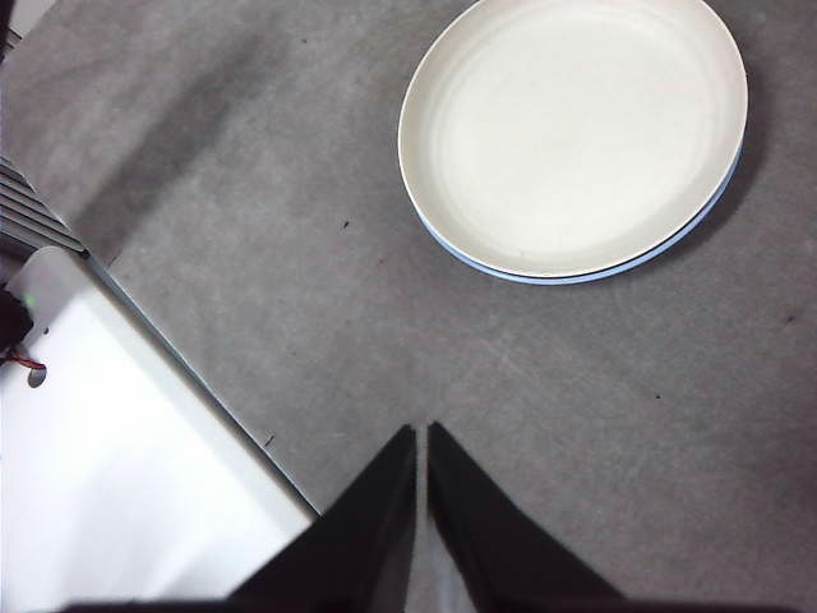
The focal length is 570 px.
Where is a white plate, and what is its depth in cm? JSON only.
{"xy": [575, 127], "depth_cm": 36.8}
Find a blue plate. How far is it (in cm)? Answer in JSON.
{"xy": [595, 277], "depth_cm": 32.2}
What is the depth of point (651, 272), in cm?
33.1
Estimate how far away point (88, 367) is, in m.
0.445
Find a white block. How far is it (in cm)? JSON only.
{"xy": [116, 485], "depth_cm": 40.3}
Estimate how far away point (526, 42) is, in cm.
39.4
